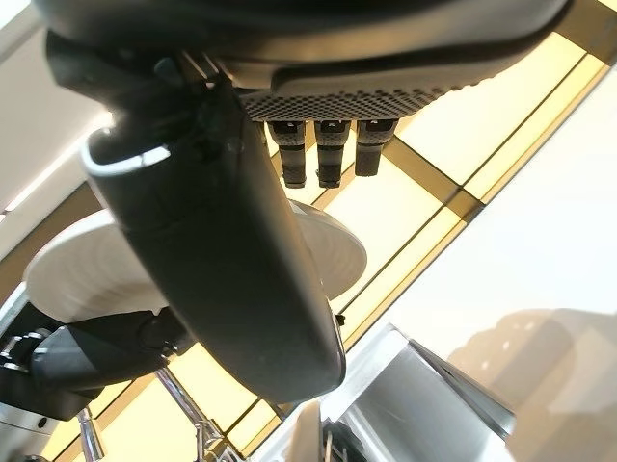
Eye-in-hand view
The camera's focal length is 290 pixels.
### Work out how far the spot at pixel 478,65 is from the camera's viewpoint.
About 1.9 in.

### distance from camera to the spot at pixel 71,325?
About 6.3 in.

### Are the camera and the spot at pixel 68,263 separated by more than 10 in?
No.

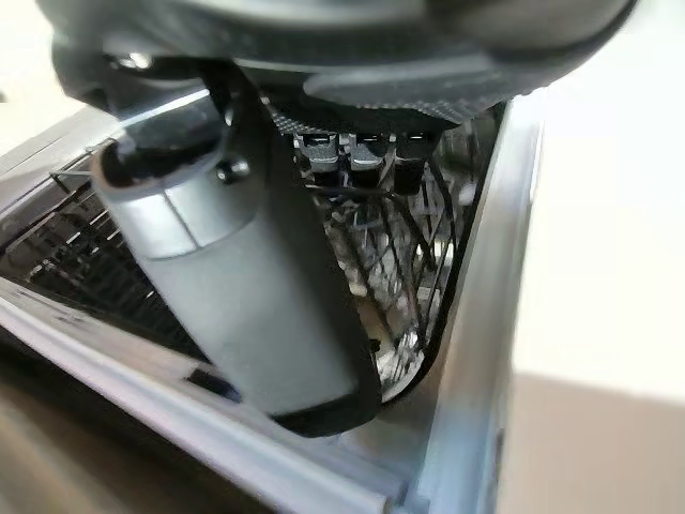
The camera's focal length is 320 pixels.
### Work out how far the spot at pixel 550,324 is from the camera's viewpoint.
About 3.4 in.

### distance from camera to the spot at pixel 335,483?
About 2.9 in.

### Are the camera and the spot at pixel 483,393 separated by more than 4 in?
No.

